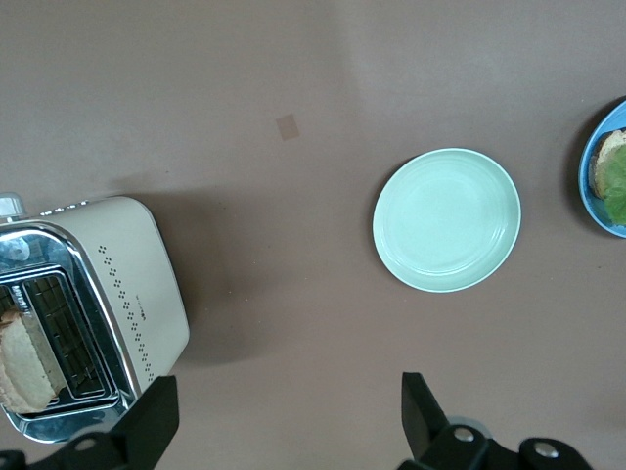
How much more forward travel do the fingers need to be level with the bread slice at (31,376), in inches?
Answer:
8.0
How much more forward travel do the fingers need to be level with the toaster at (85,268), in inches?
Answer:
8.0
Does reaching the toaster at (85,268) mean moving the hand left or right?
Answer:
left
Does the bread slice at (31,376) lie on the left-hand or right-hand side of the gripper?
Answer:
left
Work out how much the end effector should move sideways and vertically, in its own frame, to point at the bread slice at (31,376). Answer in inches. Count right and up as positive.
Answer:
(-10.8, -3.7)
